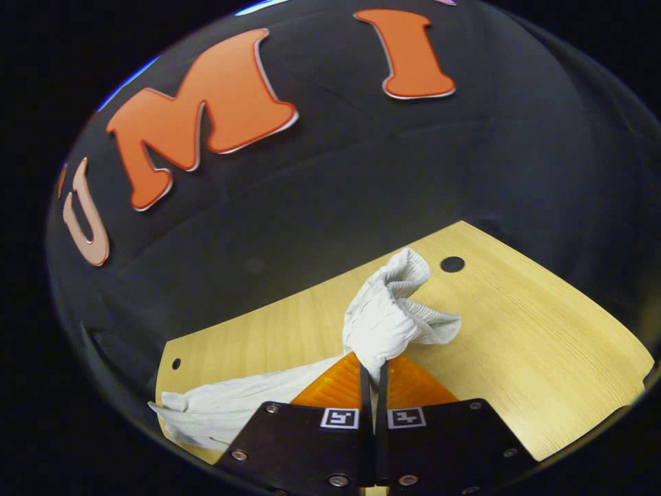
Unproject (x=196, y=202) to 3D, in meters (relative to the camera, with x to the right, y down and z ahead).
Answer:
(-0.228, -0.084, 0.312)

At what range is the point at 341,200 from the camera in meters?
0.376

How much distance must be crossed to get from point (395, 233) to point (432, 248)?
0.081 m

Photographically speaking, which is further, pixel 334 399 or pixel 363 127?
pixel 363 127

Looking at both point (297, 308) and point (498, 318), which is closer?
point (498, 318)

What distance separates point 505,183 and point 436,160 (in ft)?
0.796

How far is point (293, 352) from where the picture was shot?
0.280 metres

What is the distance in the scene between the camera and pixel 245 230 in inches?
14.33

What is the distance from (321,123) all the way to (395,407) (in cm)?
37.9

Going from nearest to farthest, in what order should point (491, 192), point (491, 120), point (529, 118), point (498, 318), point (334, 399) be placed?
point (334, 399)
point (498, 318)
point (529, 118)
point (491, 120)
point (491, 192)

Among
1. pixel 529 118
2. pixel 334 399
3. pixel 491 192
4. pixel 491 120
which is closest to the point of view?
pixel 334 399

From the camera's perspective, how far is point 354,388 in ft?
0.272

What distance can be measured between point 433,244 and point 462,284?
0.469 ft

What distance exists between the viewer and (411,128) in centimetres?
33.2

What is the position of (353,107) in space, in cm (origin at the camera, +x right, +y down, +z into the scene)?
(2.5, -26.3, 29.3)

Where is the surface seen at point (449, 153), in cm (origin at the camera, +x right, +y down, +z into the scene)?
(23.7, -23.0, 37.1)

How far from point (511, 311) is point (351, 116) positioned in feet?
1.333

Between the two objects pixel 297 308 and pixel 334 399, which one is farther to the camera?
pixel 297 308

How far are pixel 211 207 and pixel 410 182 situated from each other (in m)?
0.364

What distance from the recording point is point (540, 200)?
35.7 centimetres

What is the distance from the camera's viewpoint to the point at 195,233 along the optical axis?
338mm

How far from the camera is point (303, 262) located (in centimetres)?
40.9

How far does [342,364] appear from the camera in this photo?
0.356ft
